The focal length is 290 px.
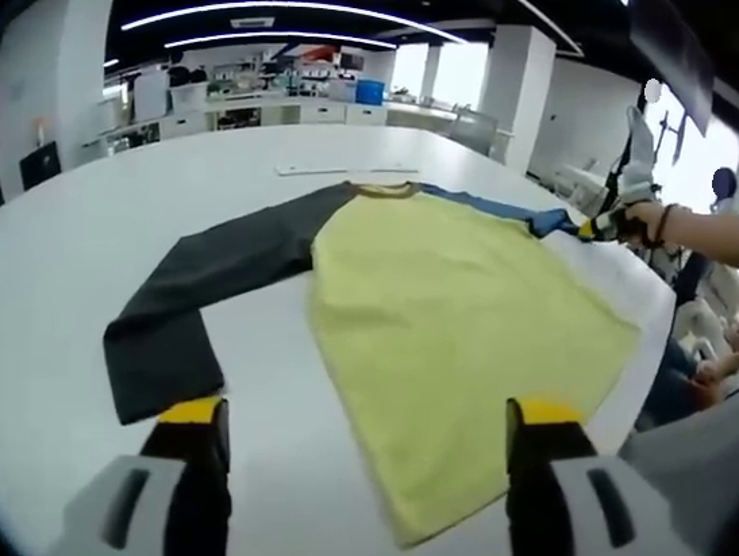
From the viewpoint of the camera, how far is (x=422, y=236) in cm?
34.2

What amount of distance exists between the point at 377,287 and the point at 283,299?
3.31 inches

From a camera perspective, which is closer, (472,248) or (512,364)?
(512,364)

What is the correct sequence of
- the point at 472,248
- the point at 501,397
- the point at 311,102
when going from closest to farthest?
the point at 501,397 → the point at 472,248 → the point at 311,102

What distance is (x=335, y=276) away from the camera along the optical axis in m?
0.256

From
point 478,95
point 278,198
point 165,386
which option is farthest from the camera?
point 478,95

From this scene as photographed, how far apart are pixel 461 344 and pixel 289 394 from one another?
0.446ft

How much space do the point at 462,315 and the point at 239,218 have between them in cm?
28.0

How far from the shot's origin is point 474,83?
445.5cm

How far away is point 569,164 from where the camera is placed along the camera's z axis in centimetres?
366.9

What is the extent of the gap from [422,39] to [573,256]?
727.6 centimetres

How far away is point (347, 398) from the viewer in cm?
16.9

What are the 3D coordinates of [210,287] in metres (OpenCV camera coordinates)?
(-0.141, 0.008, 0.225)

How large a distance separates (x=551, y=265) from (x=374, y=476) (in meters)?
0.351

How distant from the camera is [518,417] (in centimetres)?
8.6

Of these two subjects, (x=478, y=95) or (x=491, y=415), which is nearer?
(x=491, y=415)

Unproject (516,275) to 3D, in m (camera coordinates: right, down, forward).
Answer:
(0.175, -0.004, 0.307)

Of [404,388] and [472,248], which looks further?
[472,248]

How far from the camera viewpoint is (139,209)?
0.334 metres

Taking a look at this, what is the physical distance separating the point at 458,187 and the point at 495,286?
12.74 inches

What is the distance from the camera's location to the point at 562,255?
0.383 metres

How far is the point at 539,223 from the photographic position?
0.439 m

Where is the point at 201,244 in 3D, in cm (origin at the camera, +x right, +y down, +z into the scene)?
(-18.2, -3.7, 27.0)
